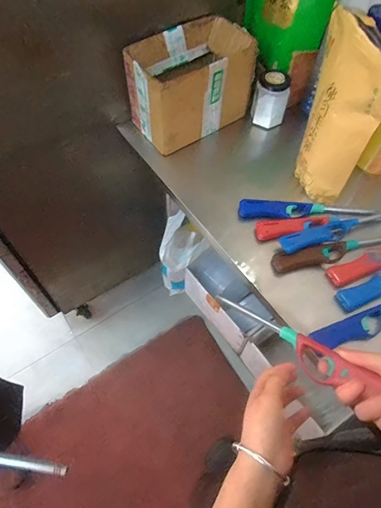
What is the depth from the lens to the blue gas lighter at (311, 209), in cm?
63.9
